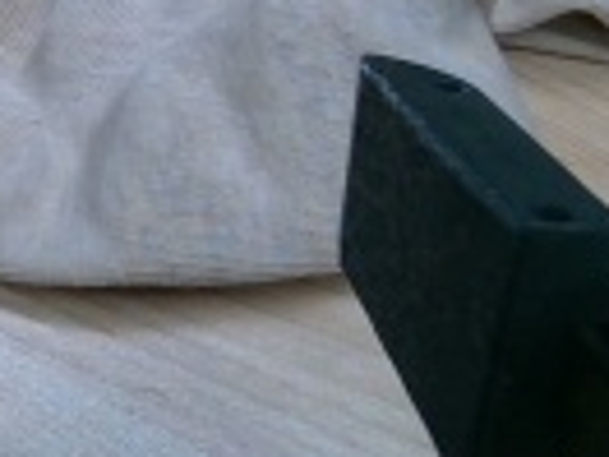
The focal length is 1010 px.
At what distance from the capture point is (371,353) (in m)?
0.161

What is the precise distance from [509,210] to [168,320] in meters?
0.084

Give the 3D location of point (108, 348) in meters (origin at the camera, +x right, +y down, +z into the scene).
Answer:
(-0.029, 0.018, 0.150)

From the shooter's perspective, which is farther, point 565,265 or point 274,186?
point 274,186

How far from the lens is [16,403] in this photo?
0.461 ft

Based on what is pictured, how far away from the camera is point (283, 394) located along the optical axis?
0.153 metres

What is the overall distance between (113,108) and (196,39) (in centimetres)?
1.8

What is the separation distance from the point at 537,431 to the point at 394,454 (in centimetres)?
6.8

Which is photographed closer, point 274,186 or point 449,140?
point 449,140

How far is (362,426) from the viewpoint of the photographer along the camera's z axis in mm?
153

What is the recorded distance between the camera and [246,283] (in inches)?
6.38

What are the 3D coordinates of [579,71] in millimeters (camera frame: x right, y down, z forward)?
(53, -32, 214)

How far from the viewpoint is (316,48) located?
0.547ft

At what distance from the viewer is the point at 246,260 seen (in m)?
0.155

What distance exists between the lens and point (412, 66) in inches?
4.06

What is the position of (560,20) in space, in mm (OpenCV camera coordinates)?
(51, -43, 215)

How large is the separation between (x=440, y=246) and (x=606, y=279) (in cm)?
1.4

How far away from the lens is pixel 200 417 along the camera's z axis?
0.147 metres

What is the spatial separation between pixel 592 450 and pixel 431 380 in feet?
0.050

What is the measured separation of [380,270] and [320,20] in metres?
0.077
